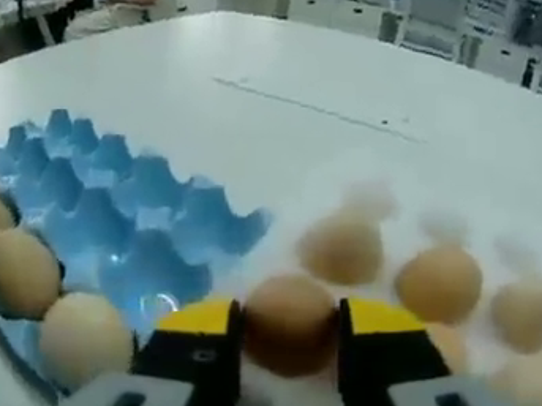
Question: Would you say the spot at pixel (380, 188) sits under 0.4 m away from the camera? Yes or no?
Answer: yes

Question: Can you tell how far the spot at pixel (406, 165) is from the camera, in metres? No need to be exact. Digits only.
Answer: 0.29

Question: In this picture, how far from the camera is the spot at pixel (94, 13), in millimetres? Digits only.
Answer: 1647

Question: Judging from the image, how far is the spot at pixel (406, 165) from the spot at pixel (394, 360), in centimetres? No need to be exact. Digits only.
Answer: 26

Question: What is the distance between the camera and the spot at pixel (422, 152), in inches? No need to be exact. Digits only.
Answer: 12

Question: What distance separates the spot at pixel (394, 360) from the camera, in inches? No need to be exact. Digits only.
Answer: 3

